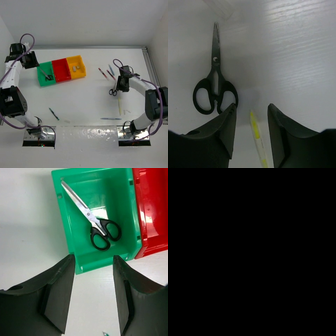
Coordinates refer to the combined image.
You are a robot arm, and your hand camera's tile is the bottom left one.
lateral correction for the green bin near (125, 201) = 4.9 cm to the right
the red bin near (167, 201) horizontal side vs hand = Right
